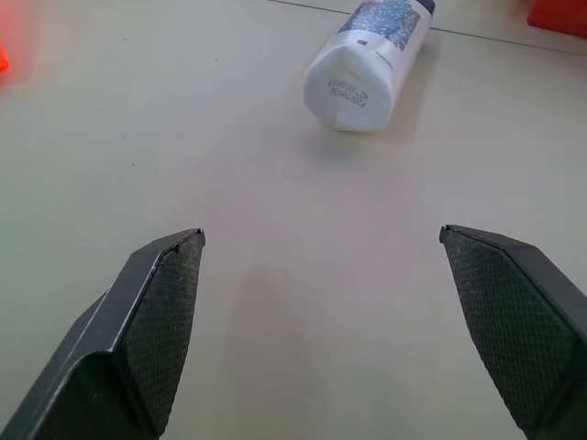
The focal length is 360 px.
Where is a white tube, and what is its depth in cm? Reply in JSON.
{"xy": [369, 63], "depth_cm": 16.0}
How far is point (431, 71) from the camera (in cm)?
21.7
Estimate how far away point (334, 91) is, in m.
0.17
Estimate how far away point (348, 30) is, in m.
0.17
